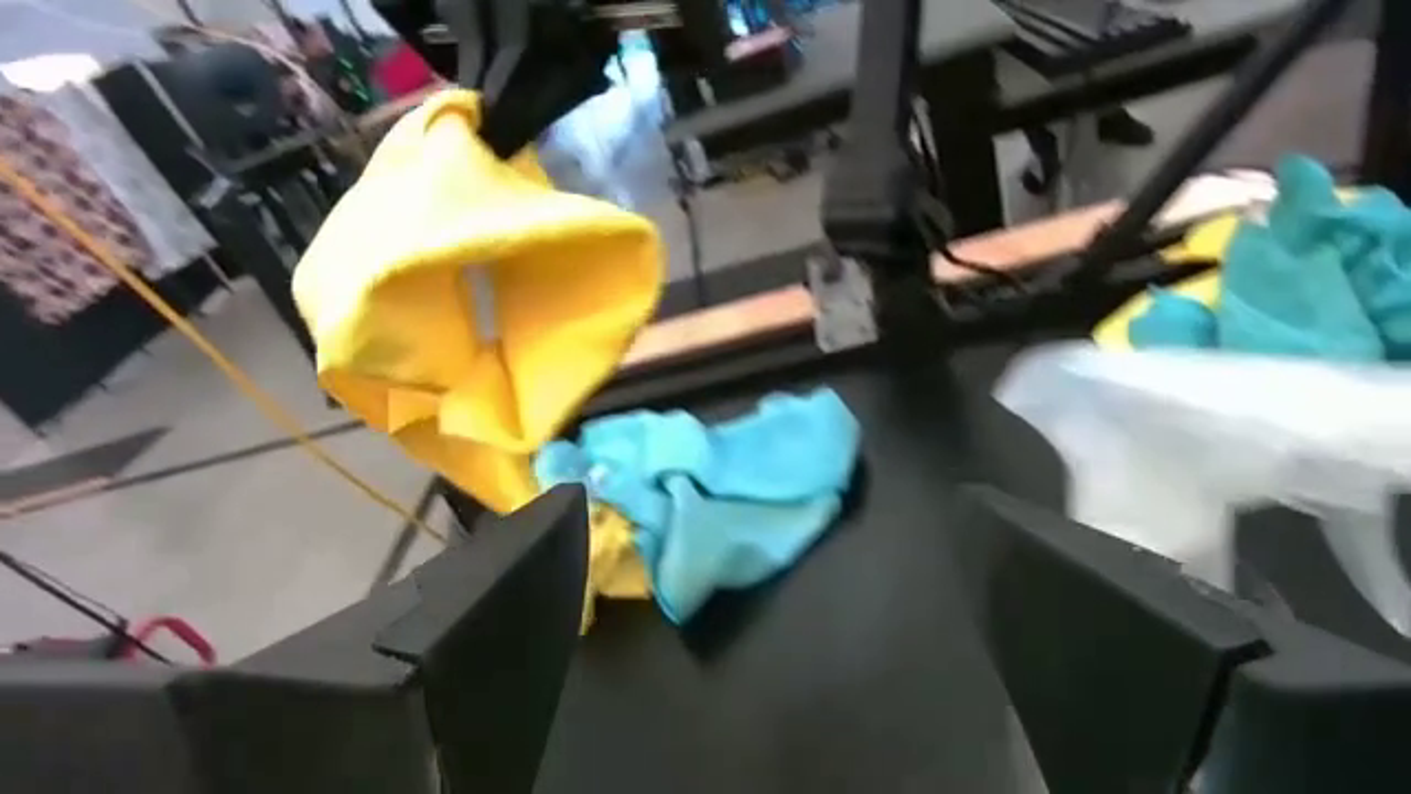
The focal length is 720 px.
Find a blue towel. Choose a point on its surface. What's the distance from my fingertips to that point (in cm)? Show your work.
Where the fingertips would meet: pixel (777, 528), depth: about 11.0 cm
Blue towel: pixel (728, 488), depth: about 48.8 cm
Forward = object depth - fingertip depth = 48.8 - 11.0 = 37.8 cm
Right of the fingertips: about 0.2 cm
Down from the fingertips: about 3.9 cm
Straight-line distance = sqrt(forward^2 + right^2 + down^2) = sqrt(37.8^2 + 0.2^2 + 3.9^2) = 38.0 cm
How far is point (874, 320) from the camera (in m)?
0.640
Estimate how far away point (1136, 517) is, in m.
0.151
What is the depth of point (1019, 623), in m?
0.089
